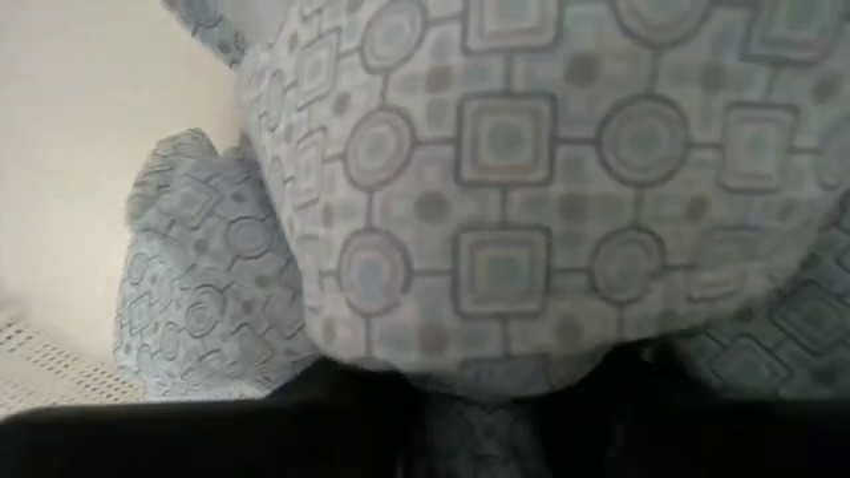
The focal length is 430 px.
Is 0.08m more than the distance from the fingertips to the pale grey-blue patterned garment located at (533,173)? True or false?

True

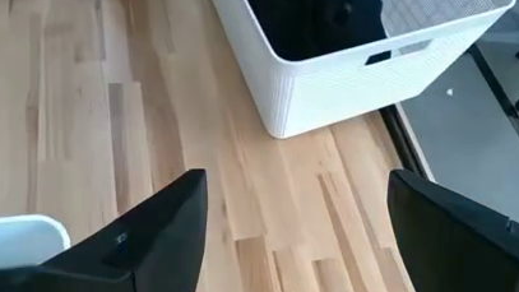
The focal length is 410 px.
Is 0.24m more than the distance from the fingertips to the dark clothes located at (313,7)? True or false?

False

